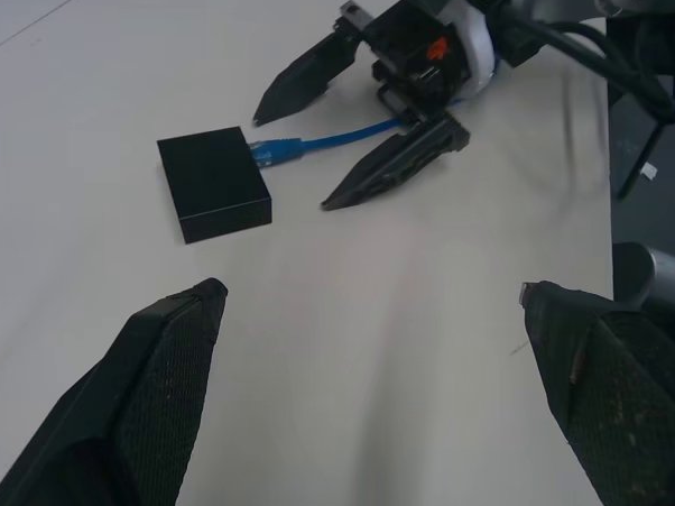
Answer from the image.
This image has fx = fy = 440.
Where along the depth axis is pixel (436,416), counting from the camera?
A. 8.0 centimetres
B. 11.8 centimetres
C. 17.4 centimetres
C
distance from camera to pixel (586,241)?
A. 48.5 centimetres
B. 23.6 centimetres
B
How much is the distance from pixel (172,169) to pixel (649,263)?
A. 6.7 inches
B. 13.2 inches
B
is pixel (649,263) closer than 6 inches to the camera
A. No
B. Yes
A
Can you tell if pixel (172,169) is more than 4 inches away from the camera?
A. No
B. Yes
B
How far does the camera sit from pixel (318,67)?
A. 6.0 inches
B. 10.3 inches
B
